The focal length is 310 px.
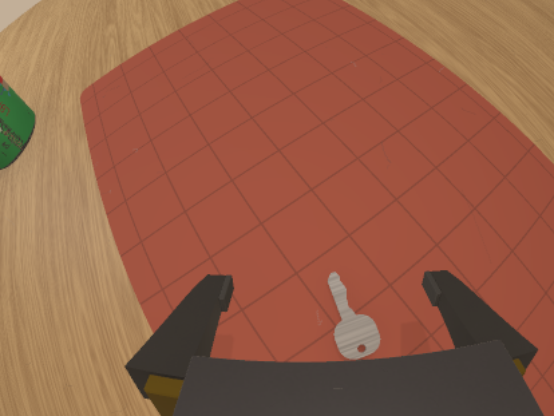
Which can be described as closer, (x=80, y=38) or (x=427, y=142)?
(x=427, y=142)

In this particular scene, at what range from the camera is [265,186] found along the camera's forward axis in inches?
6.89

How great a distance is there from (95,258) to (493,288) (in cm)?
22.9

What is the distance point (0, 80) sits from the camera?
0.636ft

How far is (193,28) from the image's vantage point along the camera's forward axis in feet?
0.839

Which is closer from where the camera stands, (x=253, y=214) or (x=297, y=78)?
(x=253, y=214)

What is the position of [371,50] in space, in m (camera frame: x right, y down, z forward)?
(0.070, -0.119, 0.208)

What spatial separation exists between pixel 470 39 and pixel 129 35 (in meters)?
0.338

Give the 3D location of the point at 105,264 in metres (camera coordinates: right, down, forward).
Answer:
(-0.107, 0.036, 0.173)

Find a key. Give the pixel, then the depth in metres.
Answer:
[352,325], 0.135 metres

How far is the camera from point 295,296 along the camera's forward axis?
148 millimetres

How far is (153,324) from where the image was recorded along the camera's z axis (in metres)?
0.153

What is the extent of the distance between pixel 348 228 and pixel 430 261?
0.150 feet

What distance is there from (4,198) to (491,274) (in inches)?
14.81

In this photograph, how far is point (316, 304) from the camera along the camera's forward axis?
0.476 ft

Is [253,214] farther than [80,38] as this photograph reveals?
No

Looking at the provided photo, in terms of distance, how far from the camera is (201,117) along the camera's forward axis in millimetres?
205

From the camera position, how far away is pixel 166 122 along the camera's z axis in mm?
209
